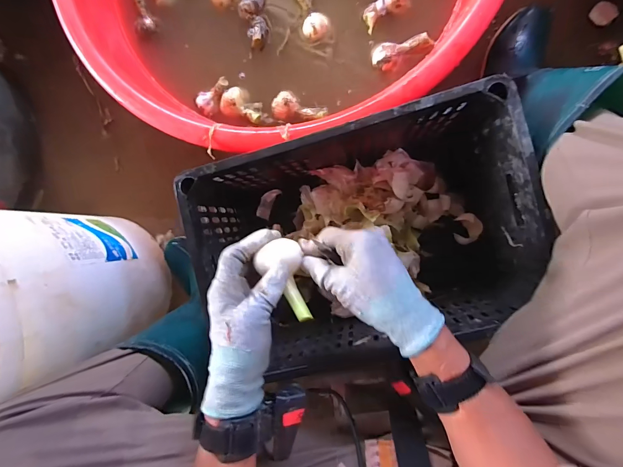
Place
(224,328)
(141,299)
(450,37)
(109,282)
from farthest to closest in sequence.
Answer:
1. (141,299)
2. (109,282)
3. (450,37)
4. (224,328)

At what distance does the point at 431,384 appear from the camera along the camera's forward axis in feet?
0.959

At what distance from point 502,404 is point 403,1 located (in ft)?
1.830

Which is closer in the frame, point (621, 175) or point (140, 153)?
point (621, 175)

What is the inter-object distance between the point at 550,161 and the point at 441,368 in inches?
10.64

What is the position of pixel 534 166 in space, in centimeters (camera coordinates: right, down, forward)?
(25.4, -7.6, 38.5)

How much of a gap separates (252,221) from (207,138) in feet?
0.649

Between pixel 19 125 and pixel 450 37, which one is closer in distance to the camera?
pixel 450 37

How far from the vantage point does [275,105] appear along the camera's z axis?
547 millimetres

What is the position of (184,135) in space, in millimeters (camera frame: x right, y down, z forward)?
(-178, -137, 473)

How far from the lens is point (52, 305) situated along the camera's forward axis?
0.405 metres

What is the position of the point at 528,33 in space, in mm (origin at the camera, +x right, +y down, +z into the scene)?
(343, -316, 532)

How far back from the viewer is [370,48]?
530 mm

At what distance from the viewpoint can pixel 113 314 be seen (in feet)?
1.690

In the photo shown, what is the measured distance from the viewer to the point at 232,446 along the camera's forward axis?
0.284 m

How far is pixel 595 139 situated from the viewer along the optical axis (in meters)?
0.338

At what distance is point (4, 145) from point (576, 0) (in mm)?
1035

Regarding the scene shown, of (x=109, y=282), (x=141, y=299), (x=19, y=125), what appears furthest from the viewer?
(x=19, y=125)

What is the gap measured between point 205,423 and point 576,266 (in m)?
0.360

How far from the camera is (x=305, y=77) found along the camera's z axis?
0.550 m

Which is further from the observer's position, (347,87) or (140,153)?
(140,153)

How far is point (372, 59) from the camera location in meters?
0.531

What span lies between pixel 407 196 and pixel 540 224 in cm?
19.5
